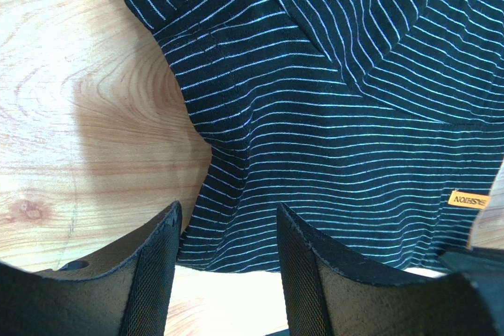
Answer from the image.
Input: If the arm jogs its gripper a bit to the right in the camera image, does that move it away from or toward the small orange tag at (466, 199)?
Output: toward
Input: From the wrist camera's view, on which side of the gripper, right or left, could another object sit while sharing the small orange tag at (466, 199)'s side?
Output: right
